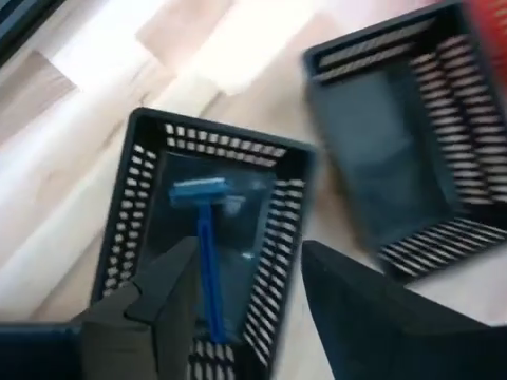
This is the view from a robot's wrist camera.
**Question:** In the direction the gripper is pointing, how far off is the blue razor near <208, 248>? Reply in plain English.
**Answer:** Depth-wise, along the approach, the blue razor near <208, 248> lies in front of the fingers by 123 mm.

**Question:** Find the left/right offset of the blue razor near <208, 248> relative to the tips of the gripper. Reply in plain English.
**Answer:** The lateral move that lines the hand up with the blue razor near <208, 248> is 19 mm left.

